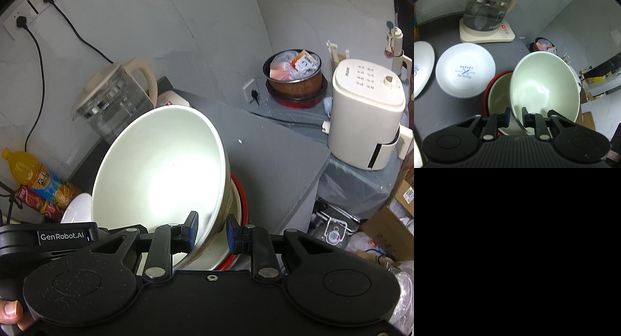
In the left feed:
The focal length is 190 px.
How far away from the viewer does the white appliance at (367, 114) sit? Use a full sentence.
The camera's distance to the white appliance at (367, 114) comes out to 28.2 cm.
Which object has the greater depth, the spot at (193, 68) or the spot at (283, 327)? Use a full sentence.
Comparing how far the spot at (193, 68) and the spot at (283, 327) are from the camera, the farther is the spot at (193, 68).
Depth ordering question: the spot at (59, 240) in front of the spot at (137, 187) relative to the camera?
Yes
distance the spot at (218, 31) and the spot at (137, 187)
Use a full sentence.
From the spot at (218, 31) to the spot at (137, 187) it is 62.4 cm.
Camera distance of the spot at (307, 109)? Use a full sentence.
The distance between the lens and the spot at (307, 109) is 58.6 cm.
The spot at (283, 327) is how far from the white appliance at (367, 114)? Use a full sentence.
A straight line from the white appliance at (367, 114) to the spot at (283, 327) would be 41.8 cm long.
